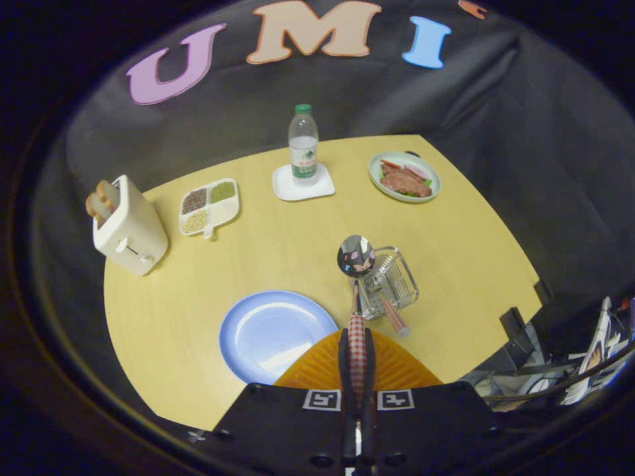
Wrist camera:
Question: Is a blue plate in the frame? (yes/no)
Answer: Yes.

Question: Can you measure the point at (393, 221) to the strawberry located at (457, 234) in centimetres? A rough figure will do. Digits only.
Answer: No strawberry visible.

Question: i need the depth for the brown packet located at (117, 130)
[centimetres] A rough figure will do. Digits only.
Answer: Not in this picture.

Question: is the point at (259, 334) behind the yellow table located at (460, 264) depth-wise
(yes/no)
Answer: No.

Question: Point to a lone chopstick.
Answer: No lone chopstick in this image.

